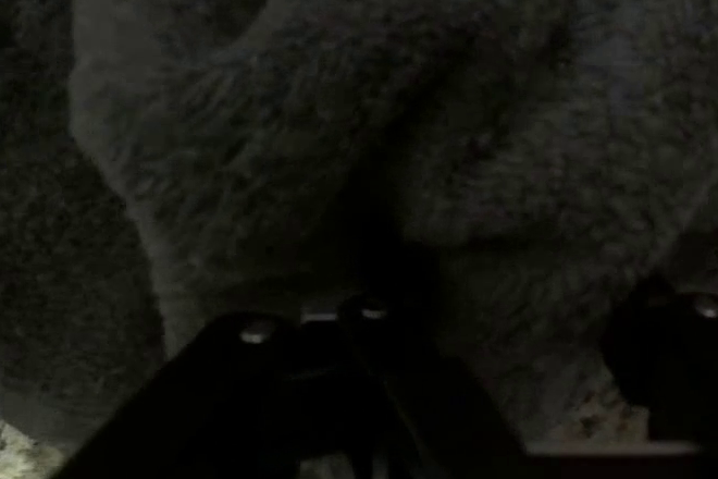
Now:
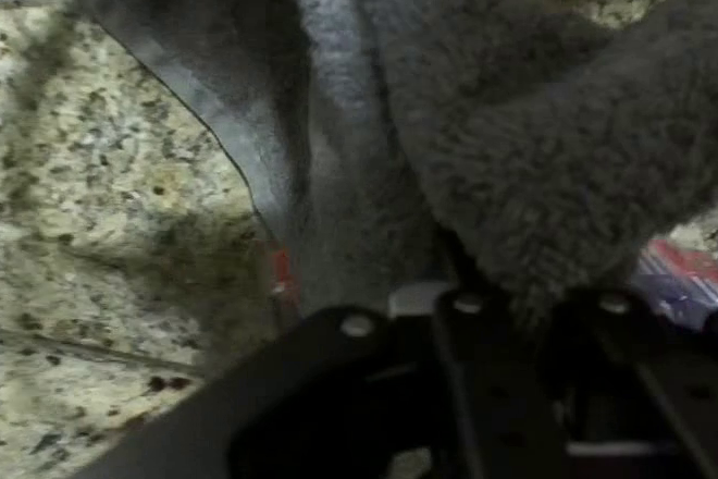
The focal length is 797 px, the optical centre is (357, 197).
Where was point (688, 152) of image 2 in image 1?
moved
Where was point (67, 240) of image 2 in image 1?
out of view
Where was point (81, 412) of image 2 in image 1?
out of view
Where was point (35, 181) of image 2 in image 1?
out of view
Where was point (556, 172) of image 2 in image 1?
moved
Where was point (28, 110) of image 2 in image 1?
out of view
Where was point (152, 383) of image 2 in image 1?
out of view
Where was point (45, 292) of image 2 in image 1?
out of view
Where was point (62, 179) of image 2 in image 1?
out of view
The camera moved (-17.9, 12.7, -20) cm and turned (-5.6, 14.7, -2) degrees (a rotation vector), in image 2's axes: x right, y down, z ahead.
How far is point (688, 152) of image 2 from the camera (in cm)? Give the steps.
In image 1: it moved, so can't triangulate
Depth ≈ 13.1 cm
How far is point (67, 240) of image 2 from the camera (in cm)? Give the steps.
In image 1: out of view, so can't triangulate
Depth ≈ 44.4 cm
